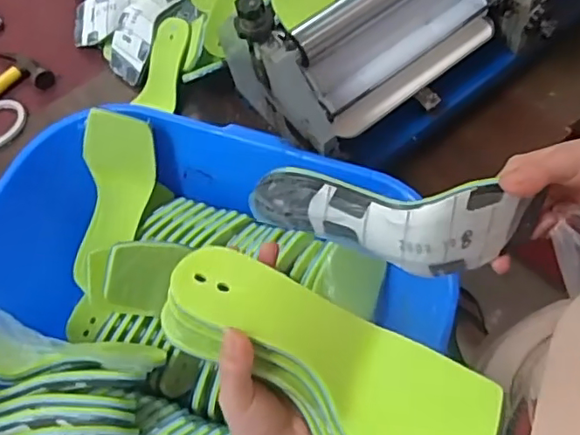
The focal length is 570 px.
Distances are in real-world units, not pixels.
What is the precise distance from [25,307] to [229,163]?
0.282 meters

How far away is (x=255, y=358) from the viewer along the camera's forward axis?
1.284 ft

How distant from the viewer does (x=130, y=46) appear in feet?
2.953

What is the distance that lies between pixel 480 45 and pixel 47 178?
581 millimetres

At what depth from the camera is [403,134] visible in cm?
74.1

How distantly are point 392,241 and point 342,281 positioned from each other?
201 mm

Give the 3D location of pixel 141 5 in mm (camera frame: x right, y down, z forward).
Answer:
(-237, -342, 896)

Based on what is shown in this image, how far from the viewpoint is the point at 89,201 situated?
72.8 cm

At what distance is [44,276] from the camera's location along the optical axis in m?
0.703

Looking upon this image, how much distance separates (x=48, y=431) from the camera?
23.06 inches

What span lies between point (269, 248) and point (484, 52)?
47.9 cm

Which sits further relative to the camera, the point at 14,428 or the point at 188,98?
the point at 188,98

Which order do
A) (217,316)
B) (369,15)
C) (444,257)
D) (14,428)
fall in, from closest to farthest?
(217,316) → (444,257) → (14,428) → (369,15)

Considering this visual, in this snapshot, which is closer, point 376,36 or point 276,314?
point 276,314

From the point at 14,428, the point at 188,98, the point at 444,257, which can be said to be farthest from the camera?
the point at 188,98

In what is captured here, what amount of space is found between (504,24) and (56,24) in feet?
2.477

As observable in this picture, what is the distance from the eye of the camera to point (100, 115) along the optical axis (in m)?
0.652

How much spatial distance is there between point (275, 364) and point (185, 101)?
0.584 meters

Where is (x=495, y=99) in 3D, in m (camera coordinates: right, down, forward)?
(0.307, -0.176, 0.806)

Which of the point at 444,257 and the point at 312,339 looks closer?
the point at 312,339

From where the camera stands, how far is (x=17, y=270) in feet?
2.243

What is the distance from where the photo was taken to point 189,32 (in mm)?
874

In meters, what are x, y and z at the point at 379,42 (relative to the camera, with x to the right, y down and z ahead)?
(0.116, -0.227, 0.705)
